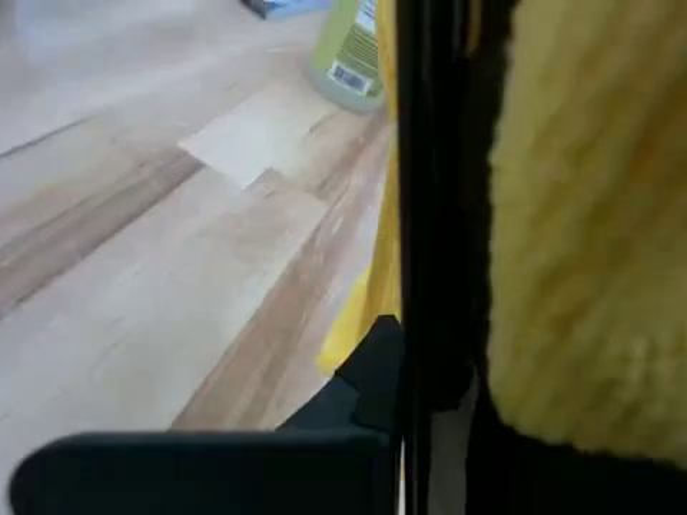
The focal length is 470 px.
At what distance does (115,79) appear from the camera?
0.957 feet

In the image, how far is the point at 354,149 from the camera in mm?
392

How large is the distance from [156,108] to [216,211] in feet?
0.280

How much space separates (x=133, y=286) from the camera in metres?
0.212

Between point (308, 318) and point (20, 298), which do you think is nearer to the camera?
point (20, 298)

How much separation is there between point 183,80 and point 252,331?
198mm

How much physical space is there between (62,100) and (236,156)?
9.6 centimetres

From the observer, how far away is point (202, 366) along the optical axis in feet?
0.664

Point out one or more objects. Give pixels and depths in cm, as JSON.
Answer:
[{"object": "cloth", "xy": [636, 215], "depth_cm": 5.1}, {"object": "black phone", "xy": [418, 215], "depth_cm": 6.2}]

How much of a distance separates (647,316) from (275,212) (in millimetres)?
253

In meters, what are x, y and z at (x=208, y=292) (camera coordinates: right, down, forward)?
(-0.064, 0.017, 0.228)

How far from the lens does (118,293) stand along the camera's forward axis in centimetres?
20.6

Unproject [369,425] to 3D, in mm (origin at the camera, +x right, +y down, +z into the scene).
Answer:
(4, 22, 60)

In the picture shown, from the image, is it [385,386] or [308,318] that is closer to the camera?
[385,386]

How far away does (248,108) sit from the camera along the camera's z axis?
1.145ft

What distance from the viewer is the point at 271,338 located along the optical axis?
0.229 metres

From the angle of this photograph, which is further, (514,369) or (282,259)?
(282,259)

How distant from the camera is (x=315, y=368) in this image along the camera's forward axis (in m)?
0.230
